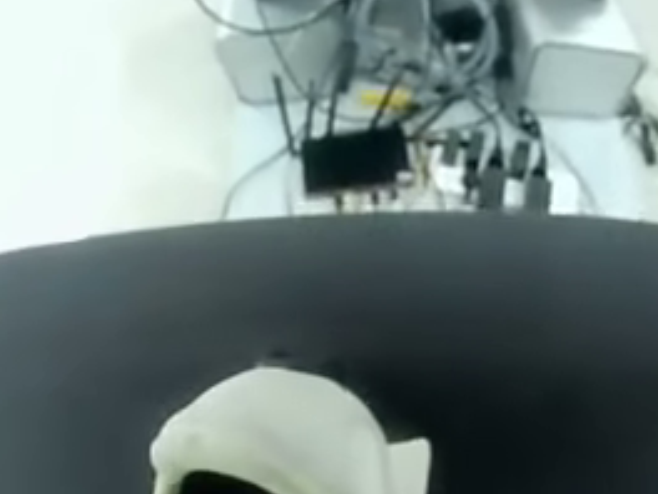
Guess how far the surface at (532,340) is from the lens. [centimetres] Roughly is fine.
22
Tell me the distance between the camera and the surface at (454,387). [centimetres] Roughly is fine.
22
Which is the more distant of the surface at (424,6) and the surface at (300,490)?
surface at (424,6)
Compute the depth of the surface at (636,248) in camera coordinates. [centimetres] Roughly is fine.
23
Can you tell how far the surface at (517,38) is from the camera, in centimetres? Roughly is fine.
89
Need depth of the surface at (482,123) from the camera. [centimetres] Roughly is fine.
98
Could you tell me how far apart the surface at (517,38) and the surface at (636,248) really are, in centimetres? Roughly is fine.
80
